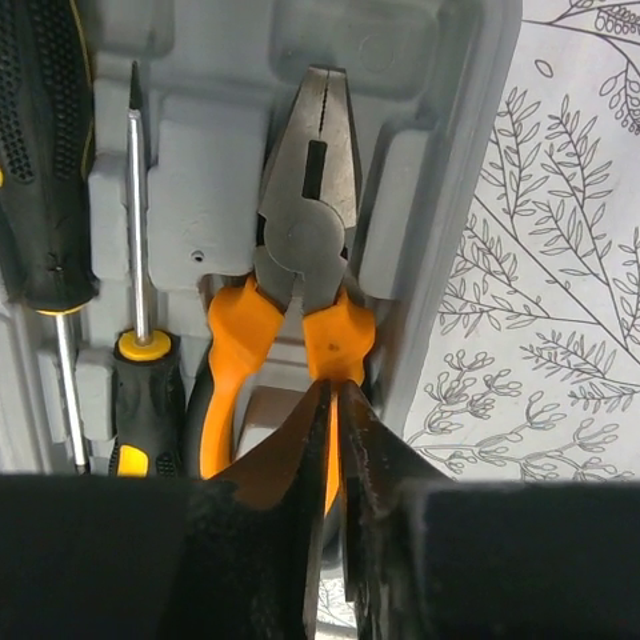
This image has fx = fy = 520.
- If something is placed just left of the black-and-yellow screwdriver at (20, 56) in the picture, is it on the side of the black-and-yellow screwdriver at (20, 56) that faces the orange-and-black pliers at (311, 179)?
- No
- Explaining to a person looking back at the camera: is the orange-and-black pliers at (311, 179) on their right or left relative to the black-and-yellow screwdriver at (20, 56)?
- Left
